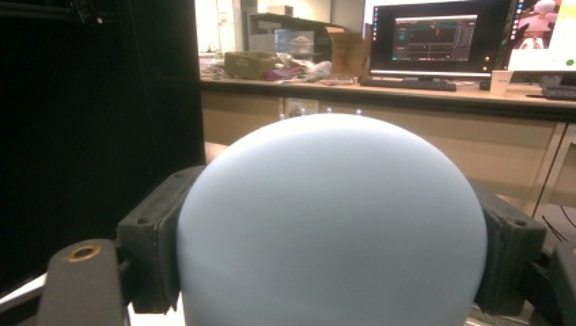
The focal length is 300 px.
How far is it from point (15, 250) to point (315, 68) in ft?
5.071

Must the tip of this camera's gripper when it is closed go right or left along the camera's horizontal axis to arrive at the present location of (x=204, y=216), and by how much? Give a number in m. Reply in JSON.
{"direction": "left", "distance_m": 0.028}

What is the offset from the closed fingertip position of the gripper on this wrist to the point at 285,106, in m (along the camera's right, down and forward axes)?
(-0.017, -0.307, 1.469)

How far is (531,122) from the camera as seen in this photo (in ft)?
3.844

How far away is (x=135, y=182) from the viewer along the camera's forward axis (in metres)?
1.310

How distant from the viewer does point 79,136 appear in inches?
43.81

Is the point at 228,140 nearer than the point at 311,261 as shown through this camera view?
No

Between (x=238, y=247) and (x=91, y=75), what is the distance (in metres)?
1.312

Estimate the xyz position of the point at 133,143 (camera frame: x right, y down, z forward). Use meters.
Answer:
(-0.665, -0.085, 1.273)

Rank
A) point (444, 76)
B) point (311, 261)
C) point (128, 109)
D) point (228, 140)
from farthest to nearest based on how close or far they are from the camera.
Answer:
point (228, 140)
point (444, 76)
point (128, 109)
point (311, 261)

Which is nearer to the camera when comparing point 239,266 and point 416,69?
point 239,266

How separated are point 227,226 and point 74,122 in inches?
51.01

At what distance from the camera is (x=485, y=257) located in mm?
72

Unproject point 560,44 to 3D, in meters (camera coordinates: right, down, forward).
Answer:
(1.212, -0.528, 1.308)

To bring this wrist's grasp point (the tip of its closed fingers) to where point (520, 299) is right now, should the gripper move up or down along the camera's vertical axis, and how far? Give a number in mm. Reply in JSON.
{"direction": "down", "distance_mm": 26}

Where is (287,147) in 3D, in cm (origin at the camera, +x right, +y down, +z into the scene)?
(0.0, -0.4, 6.9)

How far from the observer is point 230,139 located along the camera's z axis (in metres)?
1.869

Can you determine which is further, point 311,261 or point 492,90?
point 492,90

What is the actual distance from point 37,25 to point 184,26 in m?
0.462

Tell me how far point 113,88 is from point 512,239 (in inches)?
53.70

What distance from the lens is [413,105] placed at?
889 mm

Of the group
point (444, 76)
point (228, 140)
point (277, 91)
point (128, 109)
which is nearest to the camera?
point (277, 91)

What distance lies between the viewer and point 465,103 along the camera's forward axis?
2.720 ft

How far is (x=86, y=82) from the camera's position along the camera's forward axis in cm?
109.3

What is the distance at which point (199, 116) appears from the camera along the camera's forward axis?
1270 millimetres

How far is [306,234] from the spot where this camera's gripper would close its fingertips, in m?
0.049

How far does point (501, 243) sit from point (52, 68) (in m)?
1.319
